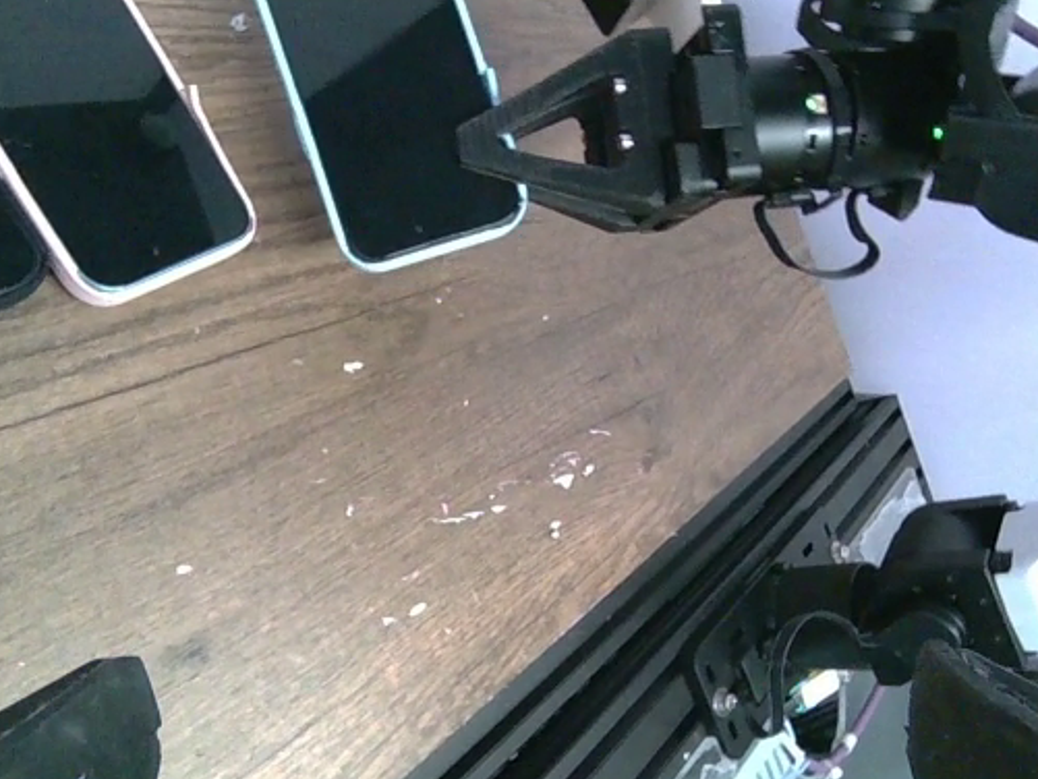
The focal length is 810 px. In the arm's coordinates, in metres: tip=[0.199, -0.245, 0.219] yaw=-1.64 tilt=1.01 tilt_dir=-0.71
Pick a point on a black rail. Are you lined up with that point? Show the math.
Black rail: pixel (684, 589)
Going straight down, the gripper lands at: (48, 685)
Gap right in the picture ≈ 0.325 m
Gap up in the picture ≈ 0.049 m
Picture right, in the arm's axes = (cos(yaw), sin(yaw)) = (cos(-1.64), sin(-1.64)) = (-0.069, -0.998)
Picture up, in the arm's axes = (-sin(yaw), cos(yaw)) = (0.998, -0.069)
Move = gap right * picture right + gap up * picture up = 0.325 * (-0.069, -0.998) + 0.049 * (0.998, -0.069) = (0.026, -0.328) m
Goal = tip + move = (0.199, -0.245) + (0.026, -0.328) = (0.225, -0.573) m
Distance to move = sqrt(0.026^2 + (-0.328)^2) = 0.329 m
Lined up (within 0.02 m)? 0.329 >= 0.02, so no
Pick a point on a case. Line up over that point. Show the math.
Case: pixel (376, 71)
Going straight down, the gripper lands at: (48, 685)
Gap right in the picture ≈ 0.062 m
Gap up in the picture ≈ 0.220 m
Picture right, in the arm's axes = (cos(yaw), sin(yaw)) = (cos(-1.64), sin(-1.64)) = (-0.069, -0.998)
Picture up, in the arm's axes = (-sin(yaw), cos(yaw)) = (0.998, -0.069)
Move = gap right * picture right + gap up * picture up = 0.062 * (-0.069, -0.998) + 0.220 * (0.998, -0.069) = (0.215, -0.077) m
Goal = tip + move = (0.199, -0.245) + (0.215, -0.077) = (0.414, -0.322) m
Distance to move = sqrt(0.215^2 + (-0.077)^2) = 0.228 m
Lined up already (within 0.02 m)? 0.228 >= 0.02, so no
